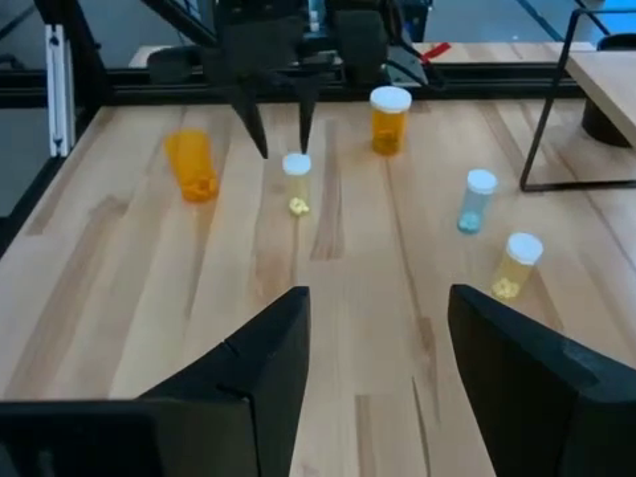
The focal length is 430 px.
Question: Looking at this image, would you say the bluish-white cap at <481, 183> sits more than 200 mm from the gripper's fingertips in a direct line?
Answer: yes

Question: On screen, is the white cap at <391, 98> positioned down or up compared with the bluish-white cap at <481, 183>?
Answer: up

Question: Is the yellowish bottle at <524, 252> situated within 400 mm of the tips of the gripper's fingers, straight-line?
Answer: yes

